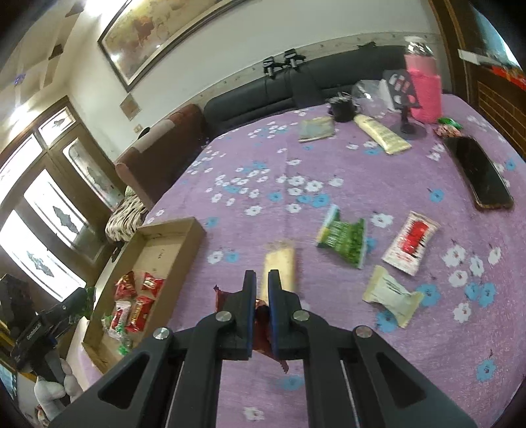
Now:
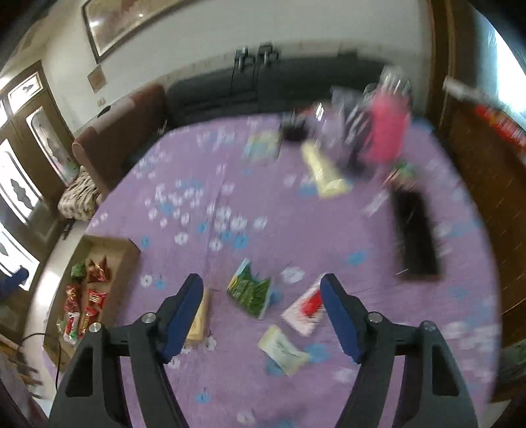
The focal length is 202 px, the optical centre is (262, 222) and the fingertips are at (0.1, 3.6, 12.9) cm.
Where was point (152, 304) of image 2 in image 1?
[224, 280]
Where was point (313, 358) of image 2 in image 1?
[425, 299]
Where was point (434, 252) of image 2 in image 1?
[502, 183]
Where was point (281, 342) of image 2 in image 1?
[391, 283]
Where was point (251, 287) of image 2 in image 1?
[347, 228]
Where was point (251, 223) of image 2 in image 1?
[327, 183]
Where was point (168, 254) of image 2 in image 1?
[239, 227]
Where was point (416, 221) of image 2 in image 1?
[476, 160]
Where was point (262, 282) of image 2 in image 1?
[357, 222]
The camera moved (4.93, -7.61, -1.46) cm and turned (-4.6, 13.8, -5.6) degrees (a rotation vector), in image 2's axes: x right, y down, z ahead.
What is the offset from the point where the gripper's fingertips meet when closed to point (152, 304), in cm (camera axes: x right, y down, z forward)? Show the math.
Same point in image 1: (224, 280)
Lens distortion: too large to triangulate
Depth by eye ≈ 25.2 cm
Right of the camera ≈ -16.4 cm
Down from the camera ≈ 12.2 cm
Offset = (right, down, depth) - fingertips = (-16.4, 12.2, 25.2) - (0.1, 3.6, 12.9) = (-16.5, 8.6, 12.3) cm
Between the fingers? no
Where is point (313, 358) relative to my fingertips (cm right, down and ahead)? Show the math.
Same point in image 1: (425, 299)
Lens distortion: too large to triangulate
Depth by eye ≈ 17.9 cm
Right of the camera ≈ 5.6 cm
Down from the camera ≈ 14.7 cm
Offset = (right, down, depth) - fingertips = (5.6, 14.7, 17.9) - (0.1, 3.6, 12.9) = (5.5, 11.1, 5.0) cm
Between the fingers? no
